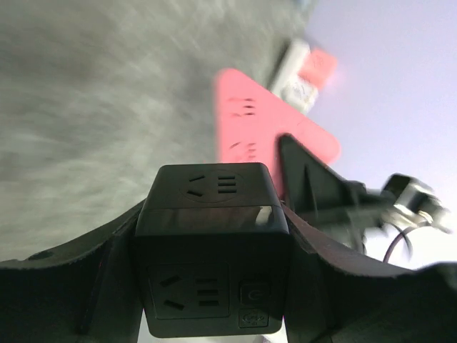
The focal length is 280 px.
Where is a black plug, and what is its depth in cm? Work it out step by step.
Location: (211, 239)
Edge pixels: (133, 252), (289, 247)
Size in the image = √((289 - 133)² + (252 - 247)²) = 156 px
Real size ≈ 5.4 cm
Distance from the camera = focal length · real size / size in the image = 280 · 5.4 / 156 = 9.7 cm
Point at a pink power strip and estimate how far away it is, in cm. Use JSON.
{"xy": [253, 117], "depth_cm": 23.3}
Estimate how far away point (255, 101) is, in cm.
23.0
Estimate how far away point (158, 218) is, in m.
0.103
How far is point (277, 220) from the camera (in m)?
0.102
